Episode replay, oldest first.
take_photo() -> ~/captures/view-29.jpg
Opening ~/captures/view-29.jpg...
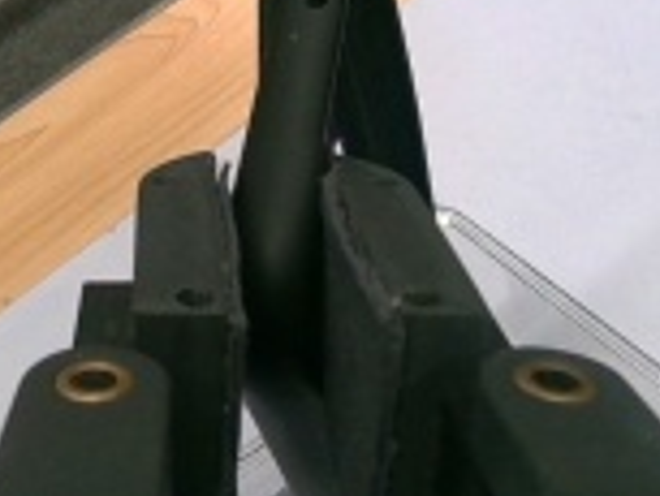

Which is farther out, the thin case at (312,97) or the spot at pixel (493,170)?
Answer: The spot at pixel (493,170)
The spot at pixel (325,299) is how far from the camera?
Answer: 96mm
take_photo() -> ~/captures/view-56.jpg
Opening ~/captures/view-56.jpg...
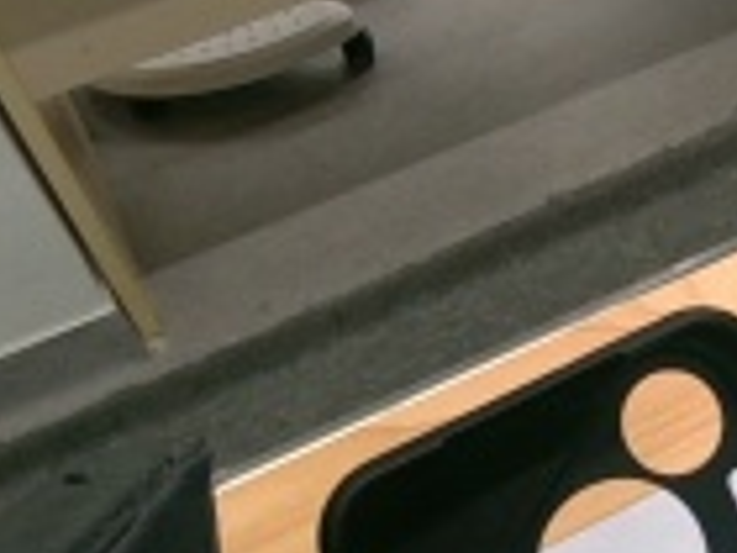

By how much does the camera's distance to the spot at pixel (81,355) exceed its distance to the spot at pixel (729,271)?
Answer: 1100mm
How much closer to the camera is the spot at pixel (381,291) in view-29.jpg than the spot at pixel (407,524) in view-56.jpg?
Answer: 93mm
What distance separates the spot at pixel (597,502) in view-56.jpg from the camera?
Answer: 315mm
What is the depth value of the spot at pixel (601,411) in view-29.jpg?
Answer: 72mm
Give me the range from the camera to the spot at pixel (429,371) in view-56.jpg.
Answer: 1320mm
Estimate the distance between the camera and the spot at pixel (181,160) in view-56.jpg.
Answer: 1803mm
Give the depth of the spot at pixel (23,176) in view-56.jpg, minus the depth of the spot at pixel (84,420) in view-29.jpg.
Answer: 1247mm
